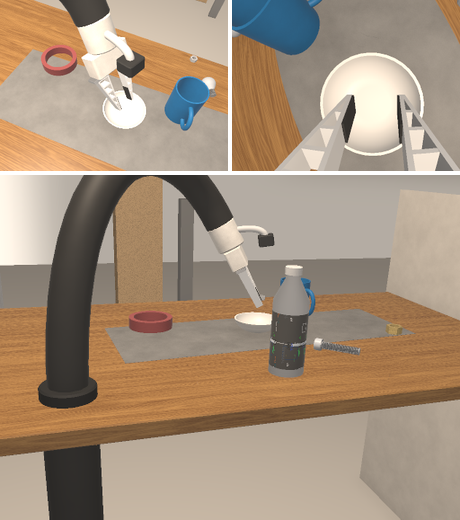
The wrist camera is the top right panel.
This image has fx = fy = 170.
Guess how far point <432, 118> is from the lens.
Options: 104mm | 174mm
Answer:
174mm
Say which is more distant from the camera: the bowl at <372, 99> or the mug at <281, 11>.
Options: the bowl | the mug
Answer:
the bowl
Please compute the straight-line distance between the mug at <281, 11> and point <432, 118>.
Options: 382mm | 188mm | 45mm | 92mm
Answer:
188mm
